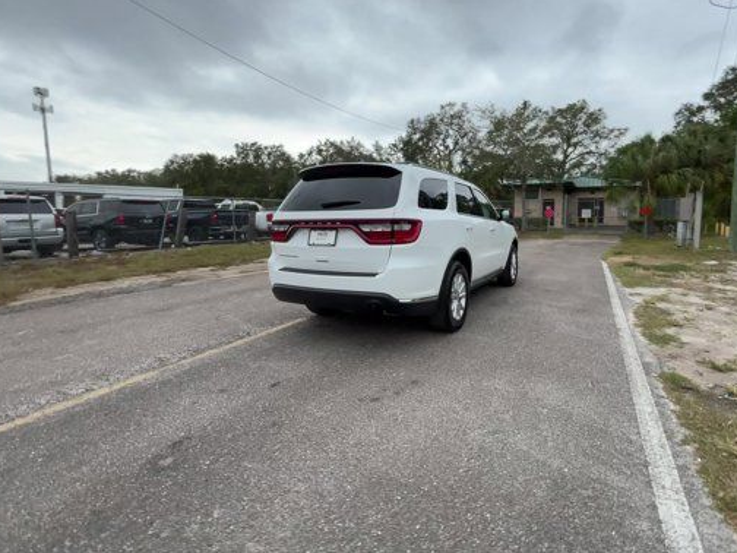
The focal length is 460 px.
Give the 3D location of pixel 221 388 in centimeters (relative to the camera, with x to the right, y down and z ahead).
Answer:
(-119, 91, 398)

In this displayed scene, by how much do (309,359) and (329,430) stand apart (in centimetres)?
148

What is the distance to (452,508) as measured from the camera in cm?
238

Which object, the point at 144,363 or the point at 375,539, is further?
the point at 144,363

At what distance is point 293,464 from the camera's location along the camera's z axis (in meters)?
2.83

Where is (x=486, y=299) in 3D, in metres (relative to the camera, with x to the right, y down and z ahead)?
(1.89, 0.35, 7.30)

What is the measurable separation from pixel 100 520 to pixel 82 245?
15.6 meters

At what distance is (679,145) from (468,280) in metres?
23.8

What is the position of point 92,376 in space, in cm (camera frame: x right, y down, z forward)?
(-241, 87, 436)

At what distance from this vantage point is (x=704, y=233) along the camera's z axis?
25476mm

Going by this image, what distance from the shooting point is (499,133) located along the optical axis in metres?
31.1

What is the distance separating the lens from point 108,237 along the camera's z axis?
15.0m

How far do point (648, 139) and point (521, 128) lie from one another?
8.59 m

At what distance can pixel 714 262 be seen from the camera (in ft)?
39.3

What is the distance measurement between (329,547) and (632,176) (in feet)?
86.1

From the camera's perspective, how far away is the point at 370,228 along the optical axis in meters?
4.50

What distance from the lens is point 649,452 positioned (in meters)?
2.77

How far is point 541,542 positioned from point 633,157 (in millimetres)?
26312

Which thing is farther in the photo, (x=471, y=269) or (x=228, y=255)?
(x=228, y=255)

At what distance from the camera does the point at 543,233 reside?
31428 millimetres

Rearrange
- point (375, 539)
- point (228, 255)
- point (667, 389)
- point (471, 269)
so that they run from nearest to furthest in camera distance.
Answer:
point (375, 539)
point (667, 389)
point (471, 269)
point (228, 255)

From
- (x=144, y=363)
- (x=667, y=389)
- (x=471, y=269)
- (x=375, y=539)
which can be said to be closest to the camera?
(x=375, y=539)

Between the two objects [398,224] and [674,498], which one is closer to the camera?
[674,498]
